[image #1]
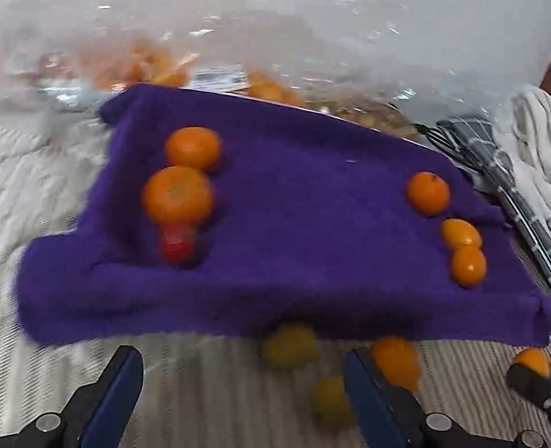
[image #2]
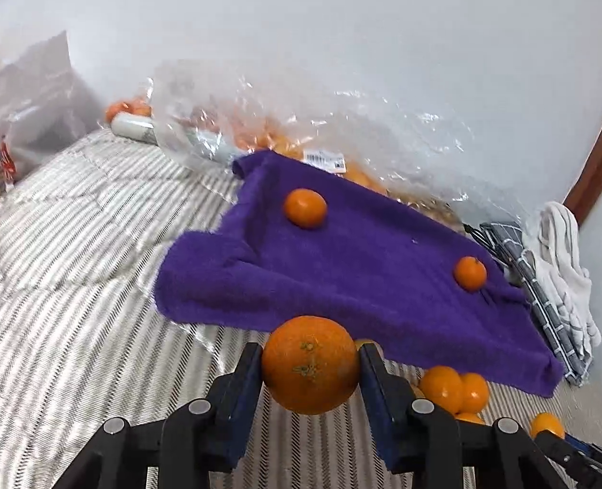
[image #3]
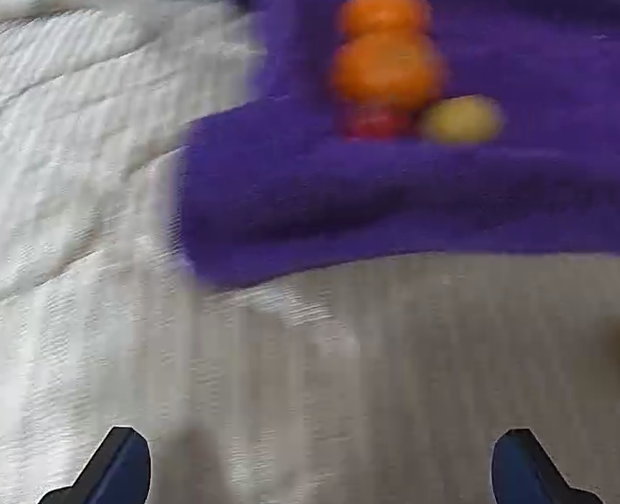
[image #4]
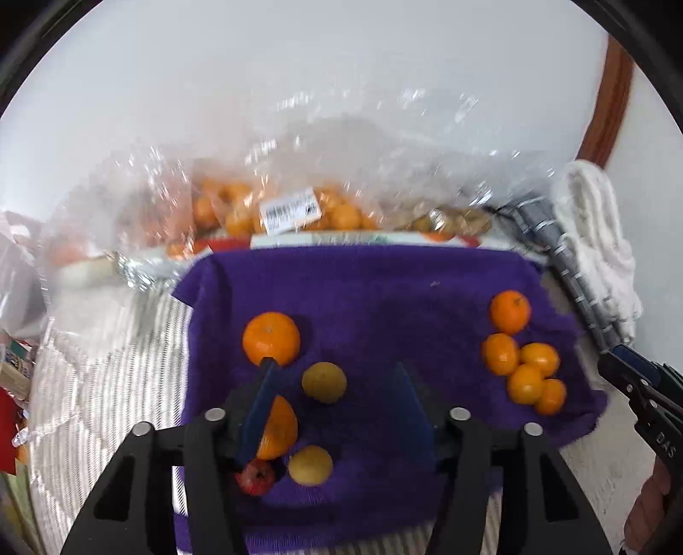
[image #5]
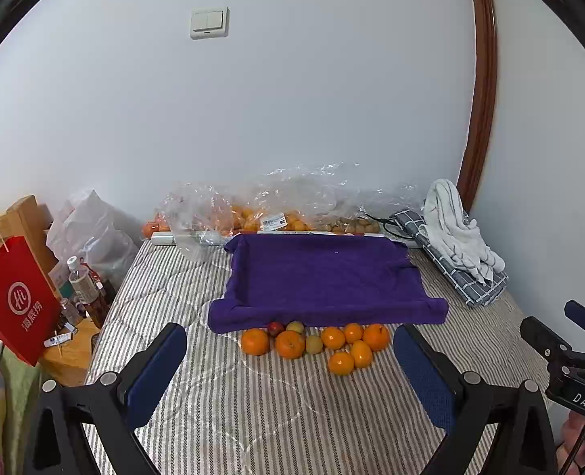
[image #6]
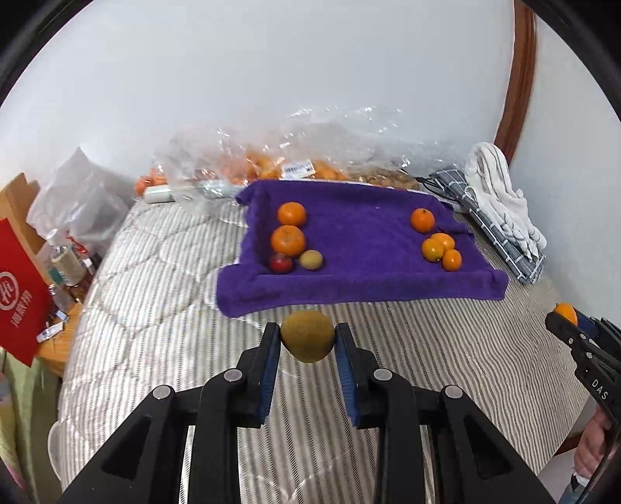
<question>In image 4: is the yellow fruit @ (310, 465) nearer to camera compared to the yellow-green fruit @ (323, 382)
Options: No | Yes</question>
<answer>Yes</answer>
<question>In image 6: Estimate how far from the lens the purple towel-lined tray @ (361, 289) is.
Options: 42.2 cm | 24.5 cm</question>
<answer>24.5 cm</answer>
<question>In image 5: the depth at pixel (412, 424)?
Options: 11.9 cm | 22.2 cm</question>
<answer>22.2 cm</answer>
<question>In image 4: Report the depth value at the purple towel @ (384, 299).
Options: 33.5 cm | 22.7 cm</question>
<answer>22.7 cm</answer>
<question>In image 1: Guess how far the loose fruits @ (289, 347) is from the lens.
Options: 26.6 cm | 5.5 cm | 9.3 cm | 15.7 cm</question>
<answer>15.7 cm</answer>
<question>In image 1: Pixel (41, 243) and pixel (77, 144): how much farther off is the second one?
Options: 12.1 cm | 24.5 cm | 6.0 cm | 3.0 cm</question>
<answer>12.1 cm</answer>
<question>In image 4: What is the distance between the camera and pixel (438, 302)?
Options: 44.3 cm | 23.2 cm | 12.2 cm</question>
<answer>23.2 cm</answer>
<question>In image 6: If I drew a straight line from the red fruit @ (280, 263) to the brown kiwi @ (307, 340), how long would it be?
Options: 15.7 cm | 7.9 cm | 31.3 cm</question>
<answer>15.7 cm</answer>
